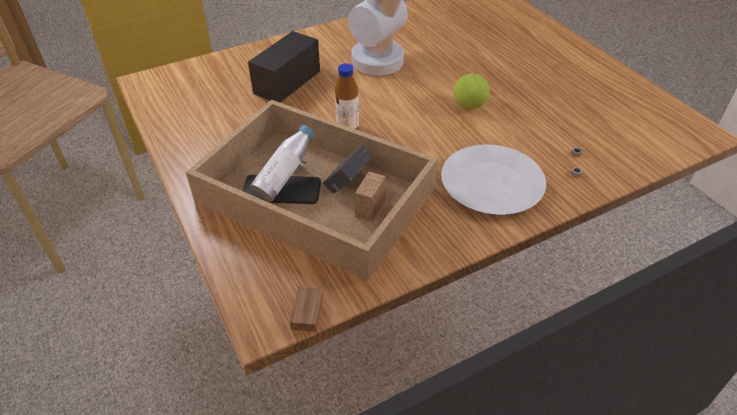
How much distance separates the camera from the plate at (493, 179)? Roughly 118.8 cm.
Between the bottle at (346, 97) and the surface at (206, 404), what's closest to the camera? The closer one is the bottle at (346, 97).
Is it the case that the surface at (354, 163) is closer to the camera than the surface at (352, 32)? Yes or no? Yes
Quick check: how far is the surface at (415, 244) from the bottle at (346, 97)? Around 34.8 cm.
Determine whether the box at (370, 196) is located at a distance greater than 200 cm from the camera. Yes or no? No
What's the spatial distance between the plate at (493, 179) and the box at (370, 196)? Best guess: 27.2 cm.
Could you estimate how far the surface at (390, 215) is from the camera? The camera is 102.1 cm from the surface at (390, 215).
